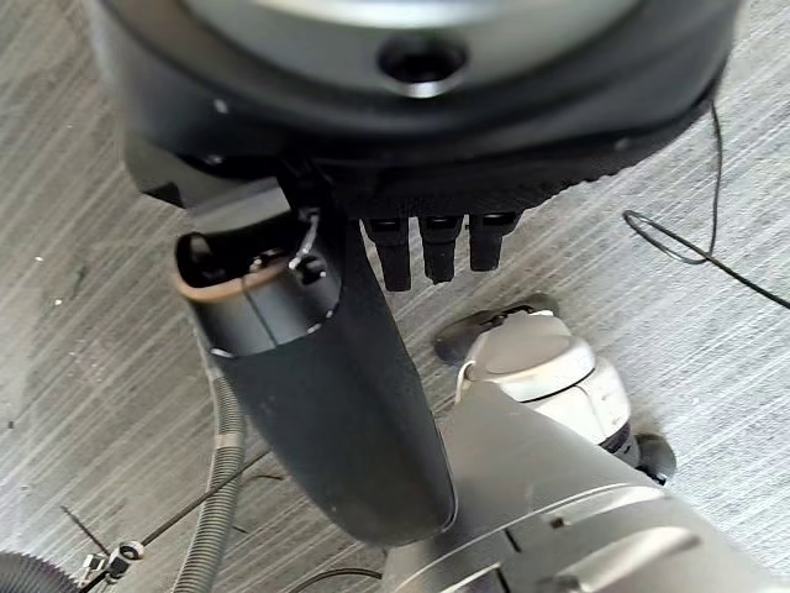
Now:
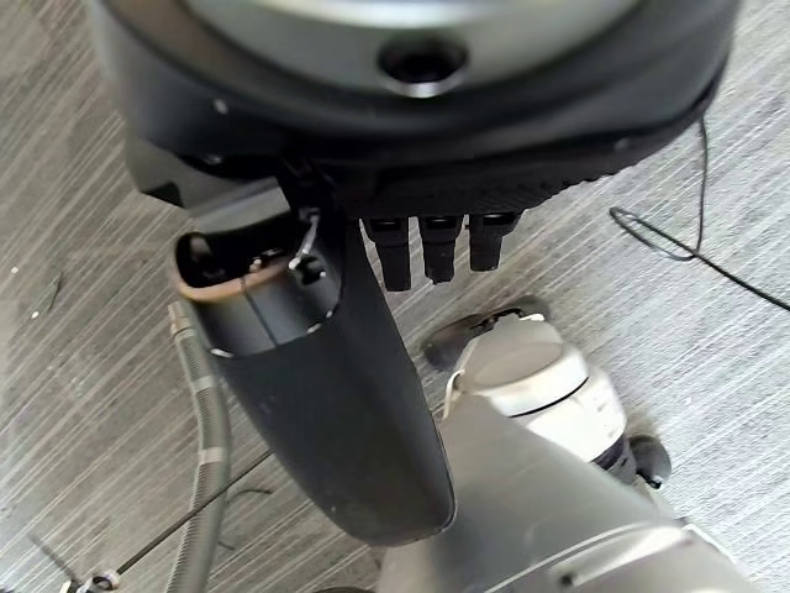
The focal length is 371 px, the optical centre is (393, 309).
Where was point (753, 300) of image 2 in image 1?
[763, 303]
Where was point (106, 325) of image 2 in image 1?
[127, 313]
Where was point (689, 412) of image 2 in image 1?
[696, 411]
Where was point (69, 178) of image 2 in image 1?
[94, 171]
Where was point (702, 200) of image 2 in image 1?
[716, 202]
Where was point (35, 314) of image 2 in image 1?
[57, 302]
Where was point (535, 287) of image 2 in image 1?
[545, 285]
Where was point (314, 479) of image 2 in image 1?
on the gripper
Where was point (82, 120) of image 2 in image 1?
[106, 114]
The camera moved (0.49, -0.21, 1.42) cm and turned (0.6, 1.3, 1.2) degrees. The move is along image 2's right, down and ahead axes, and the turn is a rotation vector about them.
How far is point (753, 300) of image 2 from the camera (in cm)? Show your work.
Match in image 1: (763, 303)
Lens distortion: small
Without the rotation = (763, 303) rotated by (-0.6, -1.3, -1.2) degrees = (746, 299)
Disparity in x = 746 − 753 = -7 px, too small to triangulate
Depth by eye ≈ 55.0 cm
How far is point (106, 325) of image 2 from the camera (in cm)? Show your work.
Match in image 1: (127, 313)
Lens distortion: small
Without the rotation = (127, 313) rotated by (-0.6, -1.3, -1.2) degrees = (114, 323)
Disparity in x = 114 − 106 = 8 px, too small to triangulate
Depth by eye ≈ 70.6 cm
